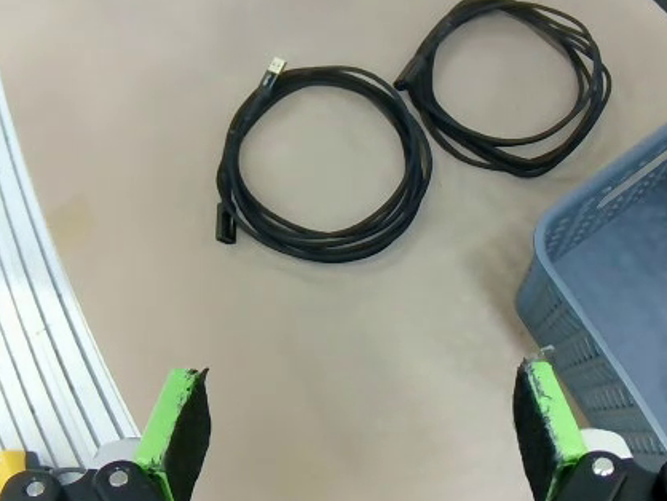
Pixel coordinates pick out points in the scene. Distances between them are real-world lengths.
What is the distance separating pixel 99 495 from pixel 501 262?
0.37 m

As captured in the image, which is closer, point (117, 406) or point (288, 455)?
point (288, 455)

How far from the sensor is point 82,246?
461 millimetres

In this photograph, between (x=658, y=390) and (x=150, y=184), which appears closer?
(x=658, y=390)

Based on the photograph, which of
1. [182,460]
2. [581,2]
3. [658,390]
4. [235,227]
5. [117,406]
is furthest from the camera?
[117,406]

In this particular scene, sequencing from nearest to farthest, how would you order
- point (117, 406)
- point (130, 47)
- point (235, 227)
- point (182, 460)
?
point (182, 460) < point (235, 227) < point (130, 47) < point (117, 406)

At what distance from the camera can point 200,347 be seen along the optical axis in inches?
16.67

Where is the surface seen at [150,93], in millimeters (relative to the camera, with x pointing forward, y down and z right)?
(501, -143, -169)

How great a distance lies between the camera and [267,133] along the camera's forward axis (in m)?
0.47

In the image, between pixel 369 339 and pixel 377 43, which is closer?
pixel 369 339

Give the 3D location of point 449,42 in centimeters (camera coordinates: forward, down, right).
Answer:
(48.2, -18.4, 10.2)

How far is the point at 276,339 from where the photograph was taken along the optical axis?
41.9 centimetres

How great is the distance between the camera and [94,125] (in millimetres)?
499

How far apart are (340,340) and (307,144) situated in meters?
0.16

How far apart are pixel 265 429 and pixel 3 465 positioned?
12.47 inches

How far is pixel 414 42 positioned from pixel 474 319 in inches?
9.82

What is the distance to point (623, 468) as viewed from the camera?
0.09m

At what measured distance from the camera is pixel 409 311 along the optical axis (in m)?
0.41

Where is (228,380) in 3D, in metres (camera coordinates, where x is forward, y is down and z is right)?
(0.414, 0.096, -0.077)

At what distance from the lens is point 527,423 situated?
121 millimetres

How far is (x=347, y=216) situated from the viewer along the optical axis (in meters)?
0.44

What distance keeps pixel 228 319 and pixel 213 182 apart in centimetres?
11.5

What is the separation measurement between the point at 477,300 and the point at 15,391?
0.51 metres
